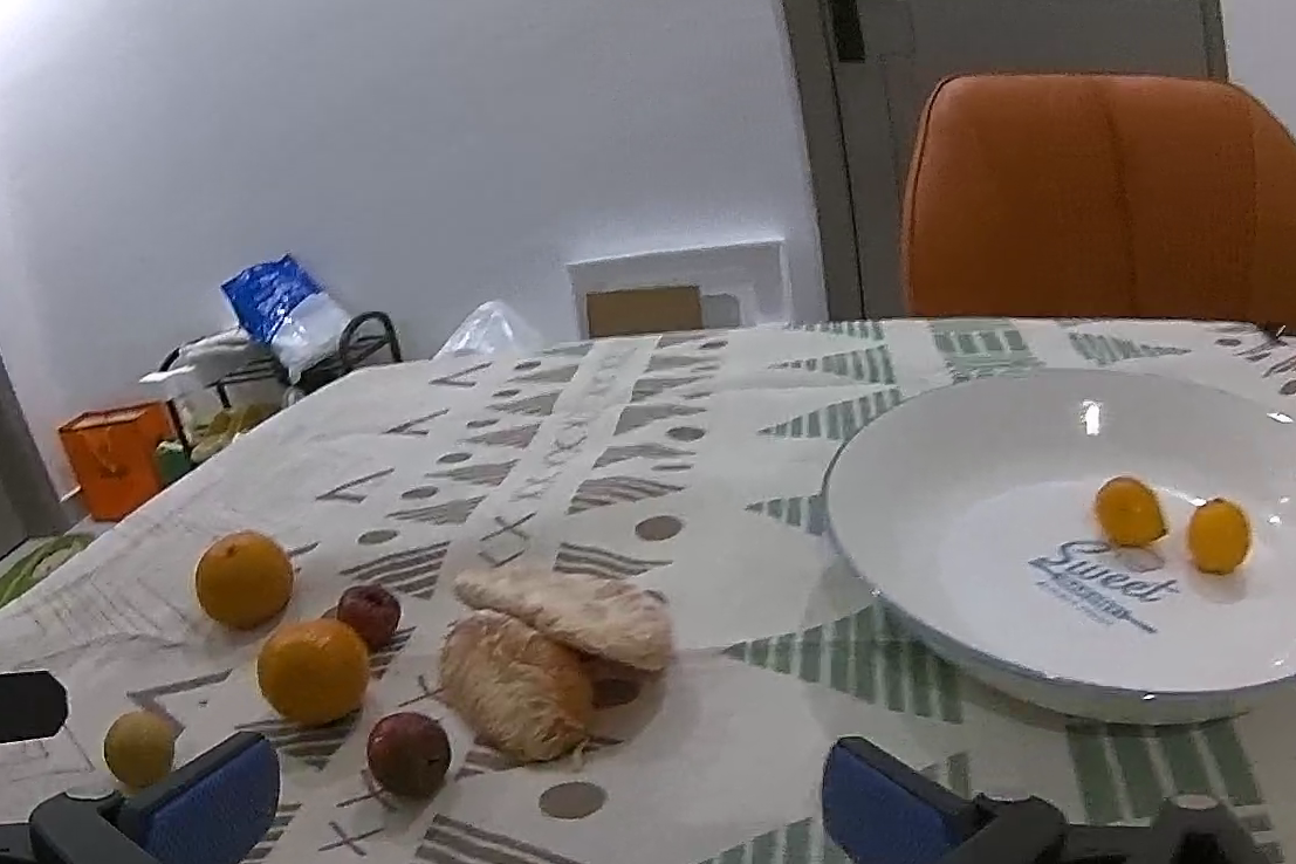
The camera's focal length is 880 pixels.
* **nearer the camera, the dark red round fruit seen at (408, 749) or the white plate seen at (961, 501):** the dark red round fruit
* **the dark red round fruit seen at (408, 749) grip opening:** 2.4 centimeters
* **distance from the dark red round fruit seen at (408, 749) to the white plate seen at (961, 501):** 21.8 centimeters
